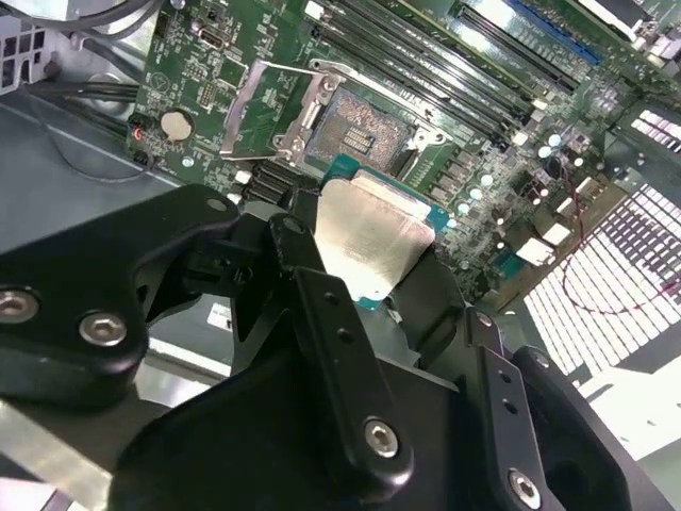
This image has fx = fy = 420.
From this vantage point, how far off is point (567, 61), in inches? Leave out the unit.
10.1

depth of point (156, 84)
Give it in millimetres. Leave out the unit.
274

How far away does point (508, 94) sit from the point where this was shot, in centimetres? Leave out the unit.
26.7

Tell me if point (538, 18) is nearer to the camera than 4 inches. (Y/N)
N

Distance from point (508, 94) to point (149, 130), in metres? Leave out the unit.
0.241

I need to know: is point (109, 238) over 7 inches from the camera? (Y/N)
N

